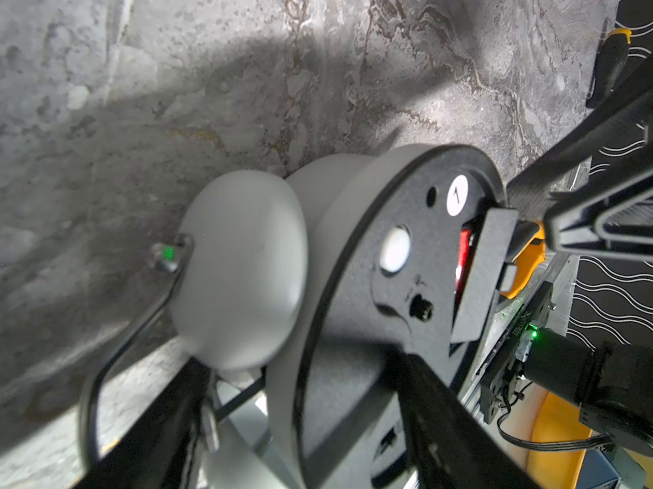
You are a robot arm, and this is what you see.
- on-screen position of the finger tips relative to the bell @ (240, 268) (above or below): below
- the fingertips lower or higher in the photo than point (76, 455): higher
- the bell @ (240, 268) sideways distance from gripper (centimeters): left by 1.4
